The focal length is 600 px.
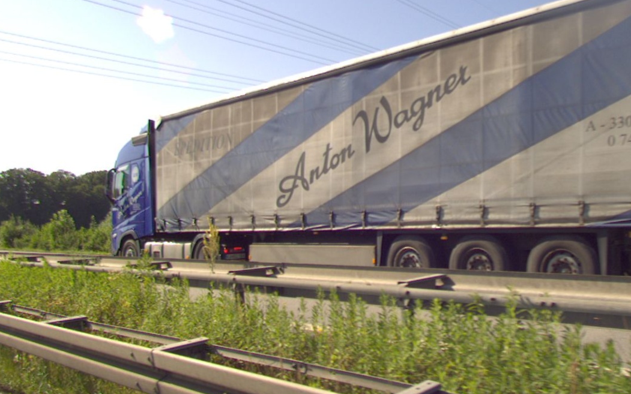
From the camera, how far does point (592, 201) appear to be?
7.19 meters

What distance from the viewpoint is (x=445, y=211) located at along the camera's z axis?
879 cm

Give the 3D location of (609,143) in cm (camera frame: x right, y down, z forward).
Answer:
(364, -66, 712)

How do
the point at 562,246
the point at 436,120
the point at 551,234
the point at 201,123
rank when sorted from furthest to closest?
the point at 201,123, the point at 436,120, the point at 551,234, the point at 562,246

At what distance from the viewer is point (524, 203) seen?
7.88 m

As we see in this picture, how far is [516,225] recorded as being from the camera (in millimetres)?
8007

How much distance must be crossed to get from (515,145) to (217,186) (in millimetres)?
7125

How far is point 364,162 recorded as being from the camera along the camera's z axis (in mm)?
10229

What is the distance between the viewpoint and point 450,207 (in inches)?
346

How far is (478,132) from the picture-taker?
856cm

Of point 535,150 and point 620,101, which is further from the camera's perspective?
point 535,150

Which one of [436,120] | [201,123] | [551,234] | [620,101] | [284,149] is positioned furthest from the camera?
[201,123]

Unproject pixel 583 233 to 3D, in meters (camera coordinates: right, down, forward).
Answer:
(3.43, 0.45, 7.32)

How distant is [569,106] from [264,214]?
21.0 ft

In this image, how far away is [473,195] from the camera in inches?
335

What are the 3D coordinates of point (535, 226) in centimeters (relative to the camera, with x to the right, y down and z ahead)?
(296, 38, 777)

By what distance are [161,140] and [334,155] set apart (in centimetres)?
643

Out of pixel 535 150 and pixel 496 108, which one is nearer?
pixel 535 150

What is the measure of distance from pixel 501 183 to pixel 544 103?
1.20 m

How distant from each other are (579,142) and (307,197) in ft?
17.0

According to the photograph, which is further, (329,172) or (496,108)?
(329,172)

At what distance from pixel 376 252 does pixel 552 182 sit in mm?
3258

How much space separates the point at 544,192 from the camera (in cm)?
768
